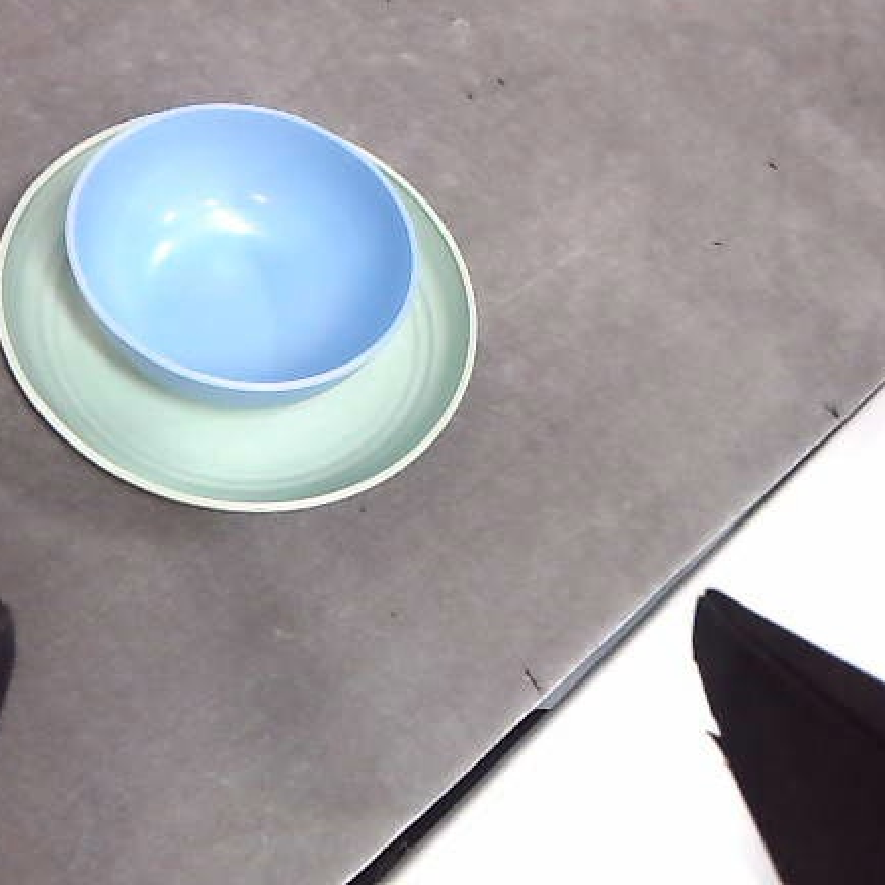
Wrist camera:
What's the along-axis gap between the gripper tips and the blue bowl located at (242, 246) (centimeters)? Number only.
31.2
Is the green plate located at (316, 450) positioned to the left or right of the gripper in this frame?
left
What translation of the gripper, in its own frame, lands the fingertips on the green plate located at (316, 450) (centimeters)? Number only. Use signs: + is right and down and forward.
-1.8, 8.3, 24.6
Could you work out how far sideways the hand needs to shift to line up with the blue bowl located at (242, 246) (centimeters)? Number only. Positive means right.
-5.4
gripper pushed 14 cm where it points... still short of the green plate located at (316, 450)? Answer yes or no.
Yes.
